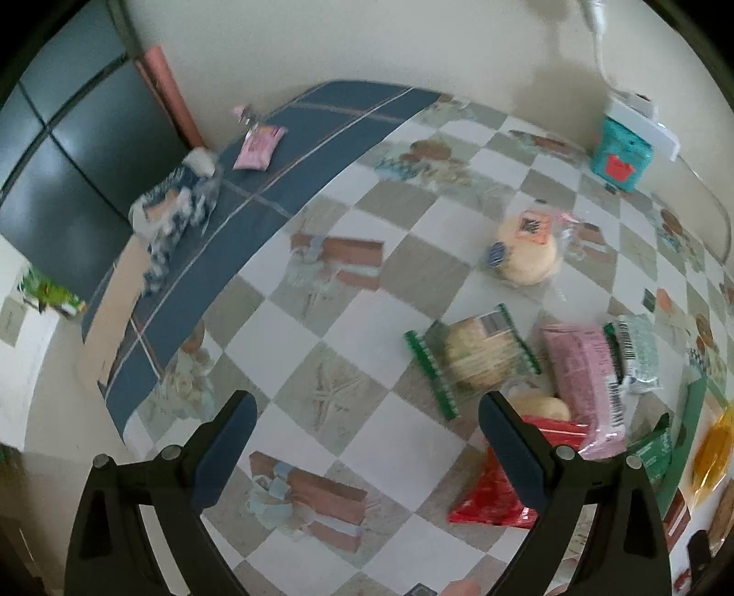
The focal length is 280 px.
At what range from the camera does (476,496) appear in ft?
0.460

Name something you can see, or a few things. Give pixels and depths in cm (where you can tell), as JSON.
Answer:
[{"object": "bench", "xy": [321, 330], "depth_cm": 22.2}, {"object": "small pink sachet", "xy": [259, 146], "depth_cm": 31.3}, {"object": "wrapper", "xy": [525, 255], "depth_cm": 18.3}, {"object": "teal box", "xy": [620, 156]}]

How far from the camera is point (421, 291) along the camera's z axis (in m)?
0.223

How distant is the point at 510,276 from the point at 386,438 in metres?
0.151

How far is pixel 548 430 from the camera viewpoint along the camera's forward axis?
0.424ft

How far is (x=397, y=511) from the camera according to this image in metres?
0.159

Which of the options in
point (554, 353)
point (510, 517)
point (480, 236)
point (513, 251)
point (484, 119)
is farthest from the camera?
point (484, 119)

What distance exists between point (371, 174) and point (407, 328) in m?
0.187

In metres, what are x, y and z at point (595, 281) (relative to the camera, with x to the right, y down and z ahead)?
(0.219, -0.033, 0.202)

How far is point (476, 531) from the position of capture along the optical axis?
0.467 feet

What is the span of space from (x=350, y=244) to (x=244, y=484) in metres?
0.226

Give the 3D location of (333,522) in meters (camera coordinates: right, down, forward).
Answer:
(-0.023, 0.147, 0.159)

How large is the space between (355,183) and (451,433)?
262 mm

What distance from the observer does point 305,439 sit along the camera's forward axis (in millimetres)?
188

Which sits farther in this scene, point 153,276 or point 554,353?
point 153,276

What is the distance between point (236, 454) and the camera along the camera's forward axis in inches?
3.26

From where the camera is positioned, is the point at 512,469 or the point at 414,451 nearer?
the point at 512,469

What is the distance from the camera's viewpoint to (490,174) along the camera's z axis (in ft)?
0.886
